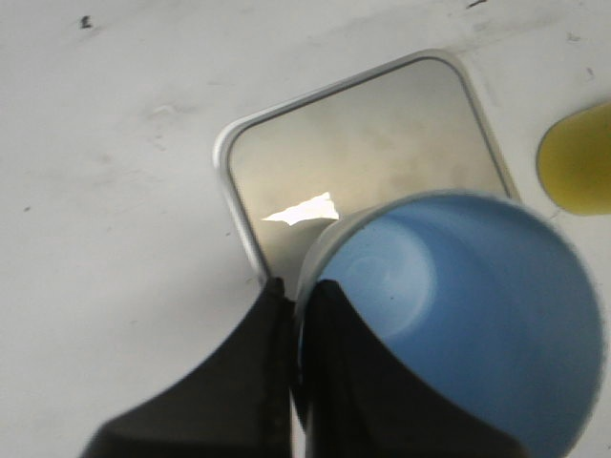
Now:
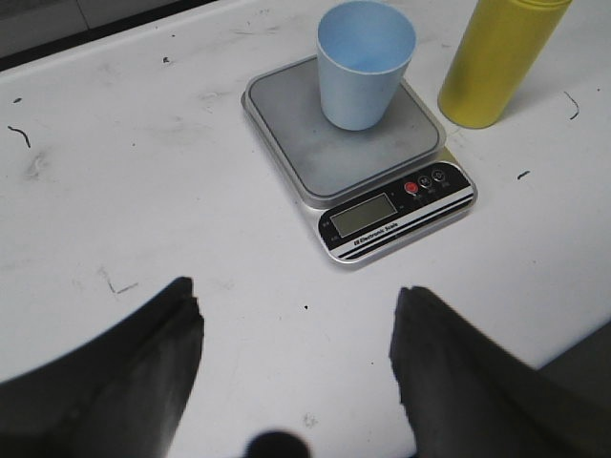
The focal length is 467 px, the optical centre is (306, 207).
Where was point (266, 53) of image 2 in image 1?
[265, 26]
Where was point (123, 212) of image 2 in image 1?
[16, 338]
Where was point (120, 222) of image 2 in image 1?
[13, 357]
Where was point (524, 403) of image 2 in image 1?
on the gripper
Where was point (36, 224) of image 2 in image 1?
out of view
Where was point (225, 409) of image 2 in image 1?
out of view
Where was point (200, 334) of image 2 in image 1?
on the gripper
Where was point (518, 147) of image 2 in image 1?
out of view
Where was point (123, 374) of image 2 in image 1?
on the gripper
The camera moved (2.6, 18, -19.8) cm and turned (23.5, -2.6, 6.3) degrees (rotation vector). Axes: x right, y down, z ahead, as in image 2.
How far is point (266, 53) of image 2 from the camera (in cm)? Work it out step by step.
In image 1: (265, 26)
Lens distortion: small
With the camera's turn undone = (265, 26) rotated by (-23.5, 2.6, -6.3) degrees = (280, 230)
Disparity in y = 230 - 53 = 177 px
Pixels from centre = 230 - 207 = 23 px
Depth = (focal length · move down - pixels from centre · move ahead) / disparity = (467 · 18 - 23 · (-19.8)) / 177 = (8406 - (-455.4)) / 177 = 8861.4 / 177 = 50.1 cm
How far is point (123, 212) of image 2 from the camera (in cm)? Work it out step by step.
In image 1: (16, 338)
Lens distortion: small
With the camera's turn undone = (16, 338) rotated by (-23.5, 2.6, -6.3) degrees = (7, 620)
Disparity in y = 620 - 212 = 408 px
Pixels from centre = 620 - 207 = 413 px
Depth = (focal length · move down - pixels from centre · move ahead) / disparity = (467 · 18 - 413 · (-19.8)) / 408 = (8406 - (-8177.4)) / 408 = 16583.4 / 408 = 40.6 cm
